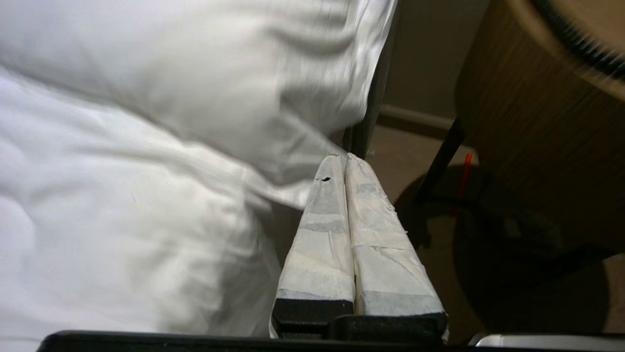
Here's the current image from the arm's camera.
1. So how far is the spot at pixel x=71, y=158 from the spot at pixel x=188, y=296?
A) 30.4 cm
B) 20.3 cm
C) 13.5 cm
C) 13.5 cm
2. I'd like the distance from the camera to the spot at pixel x=131, y=139.
A) 23.9 cm
B) 48.4 cm
A) 23.9 cm
3. What's the depth of the white bedding at pixel x=146, y=146 in this frame?
A) 23.8 cm
B) 15.0 cm
C) 9.4 cm
D) 37.8 cm
A) 23.8 cm
4. What is the distance between the spot at pixel x=154, y=150 and the white bedding at pixel x=146, y=146, measured point to point?
0.7 cm
5. What's the camera's distance to the spot at pixel x=132, y=143?
A) 114.2 cm
B) 10.8 cm
C) 23.7 cm
D) 52.1 cm
C) 23.7 cm
6. please estimate depth for the spot at pixel x=187, y=221
A) 22.3 cm
B) 11.6 cm
C) 82.8 cm
D) 43.0 cm
A) 22.3 cm
7. What's the distance from my viewpoint to the spot at pixel x=188, y=296?
A) 5.0 cm
B) 10.2 cm
C) 41.9 cm
D) 20.7 cm
D) 20.7 cm
